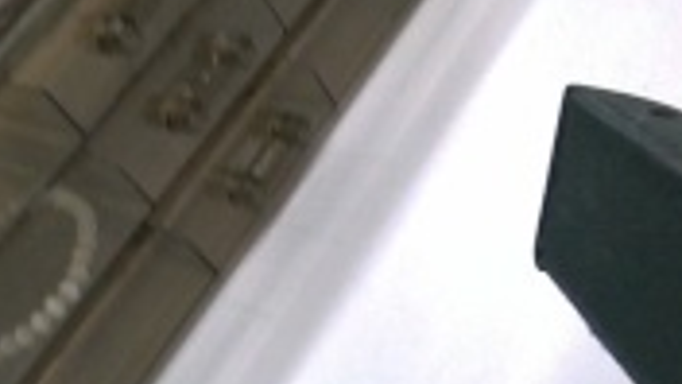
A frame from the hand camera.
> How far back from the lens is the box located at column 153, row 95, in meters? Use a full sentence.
From where the picture was taken, the box located at column 153, row 95 is about 0.23 m away.
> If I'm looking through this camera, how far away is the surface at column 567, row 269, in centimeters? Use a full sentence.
The estimated depth of the surface at column 567, row 269 from the camera is 11 cm.
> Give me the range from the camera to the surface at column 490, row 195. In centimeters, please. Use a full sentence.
The range from the camera to the surface at column 490, row 195 is 24 cm.
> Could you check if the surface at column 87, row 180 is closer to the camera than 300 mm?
Yes
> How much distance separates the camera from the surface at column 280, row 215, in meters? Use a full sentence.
Seen from the camera, the surface at column 280, row 215 lies at a depth of 0.27 m.
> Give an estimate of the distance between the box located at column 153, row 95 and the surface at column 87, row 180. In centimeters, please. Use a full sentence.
The Euclidean distance from the box located at column 153, row 95 to the surface at column 87, row 180 measures 3 cm.
